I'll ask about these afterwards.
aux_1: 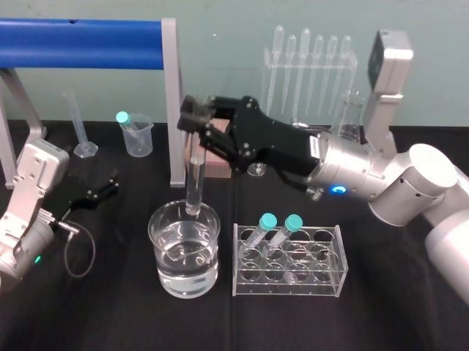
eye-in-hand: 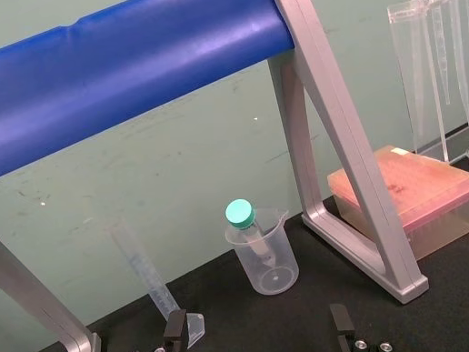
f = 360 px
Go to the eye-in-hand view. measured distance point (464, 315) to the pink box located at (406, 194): 4 inches
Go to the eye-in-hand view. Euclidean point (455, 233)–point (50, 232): 26 inches
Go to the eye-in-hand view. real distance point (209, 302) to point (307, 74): 10 inches
